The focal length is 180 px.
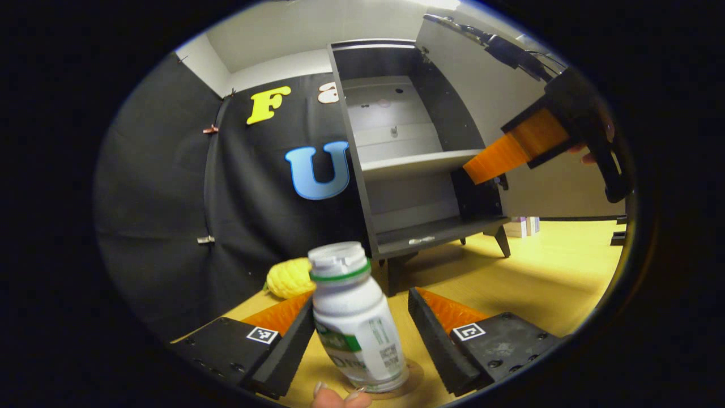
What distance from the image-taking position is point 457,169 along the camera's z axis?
1.858ft

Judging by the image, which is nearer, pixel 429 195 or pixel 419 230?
pixel 419 230

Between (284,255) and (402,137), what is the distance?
82.5 centimetres

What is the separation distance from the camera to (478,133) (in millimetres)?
397

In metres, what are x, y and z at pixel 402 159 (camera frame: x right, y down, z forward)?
(0.091, -0.115, 0.377)

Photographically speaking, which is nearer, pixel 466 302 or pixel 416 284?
pixel 466 302

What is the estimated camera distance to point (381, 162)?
37.8cm

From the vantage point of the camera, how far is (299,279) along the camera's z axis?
414mm

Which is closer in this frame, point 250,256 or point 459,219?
point 459,219

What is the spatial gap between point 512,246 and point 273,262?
40.53 inches

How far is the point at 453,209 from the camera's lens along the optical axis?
25.02 inches

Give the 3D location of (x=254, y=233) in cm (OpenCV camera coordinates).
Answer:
(-54.7, 16.0, 81.0)

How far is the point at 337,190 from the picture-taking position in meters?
0.850

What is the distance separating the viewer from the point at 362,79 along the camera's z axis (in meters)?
0.688

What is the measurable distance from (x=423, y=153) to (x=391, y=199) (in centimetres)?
25.5

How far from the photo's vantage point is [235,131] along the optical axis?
33.02 inches

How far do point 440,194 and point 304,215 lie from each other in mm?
614
